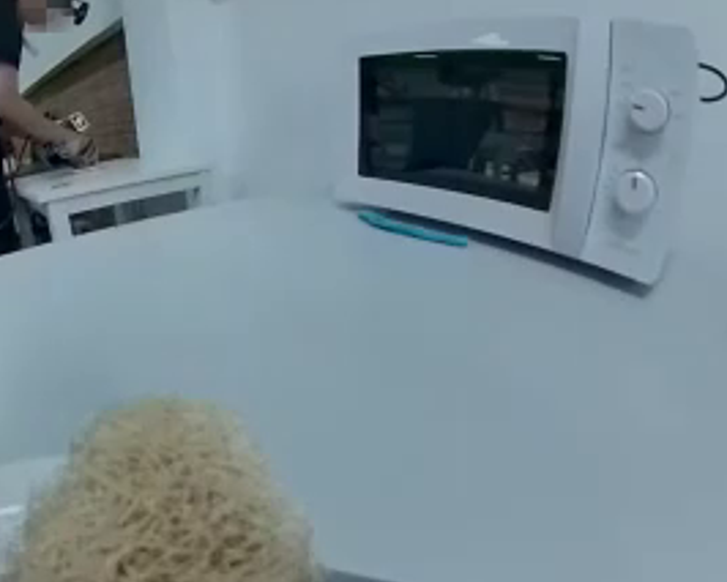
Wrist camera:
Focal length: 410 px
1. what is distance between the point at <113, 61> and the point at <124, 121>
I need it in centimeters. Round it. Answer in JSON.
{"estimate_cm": 34}
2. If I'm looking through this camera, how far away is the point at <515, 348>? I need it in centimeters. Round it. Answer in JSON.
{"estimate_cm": 30}
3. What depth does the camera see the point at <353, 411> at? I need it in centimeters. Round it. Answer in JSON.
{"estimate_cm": 21}
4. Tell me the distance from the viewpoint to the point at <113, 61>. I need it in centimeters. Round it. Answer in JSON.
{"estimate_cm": 181}
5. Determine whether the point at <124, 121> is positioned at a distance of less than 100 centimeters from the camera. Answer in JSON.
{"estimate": false}
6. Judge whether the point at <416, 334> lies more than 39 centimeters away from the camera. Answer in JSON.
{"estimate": false}
